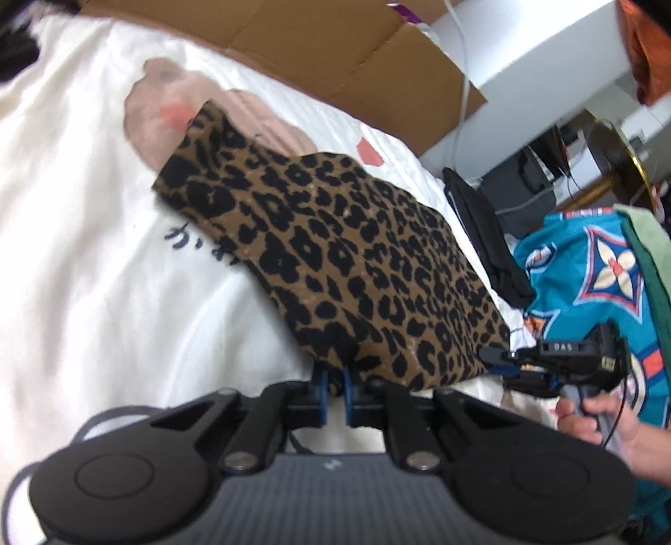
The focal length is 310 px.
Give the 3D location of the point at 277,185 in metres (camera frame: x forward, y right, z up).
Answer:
(0.203, -0.038, 0.075)

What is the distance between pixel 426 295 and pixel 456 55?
0.623 meters

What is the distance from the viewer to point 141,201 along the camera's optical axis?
5.74 inches

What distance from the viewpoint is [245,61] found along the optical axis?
37.3 cm

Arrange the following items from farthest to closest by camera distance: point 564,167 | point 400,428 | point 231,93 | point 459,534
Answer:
point 564,167, point 231,93, point 400,428, point 459,534

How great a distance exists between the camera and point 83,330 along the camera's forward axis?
99 mm

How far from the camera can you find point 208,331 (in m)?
0.142

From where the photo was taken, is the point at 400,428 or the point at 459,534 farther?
the point at 400,428

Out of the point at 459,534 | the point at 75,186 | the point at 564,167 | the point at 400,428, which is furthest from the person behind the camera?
the point at 564,167

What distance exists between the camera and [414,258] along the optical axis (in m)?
0.263

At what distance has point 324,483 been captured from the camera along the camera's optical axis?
55mm

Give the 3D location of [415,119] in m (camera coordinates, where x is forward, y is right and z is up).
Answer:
(0.516, 0.160, 0.339)

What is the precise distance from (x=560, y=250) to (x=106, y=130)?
0.765 metres

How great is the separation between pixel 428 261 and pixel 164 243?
0.726 ft

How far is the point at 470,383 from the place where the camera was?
0.291m

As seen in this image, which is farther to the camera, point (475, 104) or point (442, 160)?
point (442, 160)

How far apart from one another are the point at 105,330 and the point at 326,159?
205 mm

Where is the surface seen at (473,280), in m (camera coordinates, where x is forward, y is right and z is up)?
(0.353, 0.172, 0.018)

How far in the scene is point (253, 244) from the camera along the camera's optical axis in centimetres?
16.7

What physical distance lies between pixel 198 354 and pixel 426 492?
0.116 m

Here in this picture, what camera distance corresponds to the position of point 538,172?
0.829 m

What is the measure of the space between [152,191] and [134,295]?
6.3cm

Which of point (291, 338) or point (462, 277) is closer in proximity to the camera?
point (291, 338)
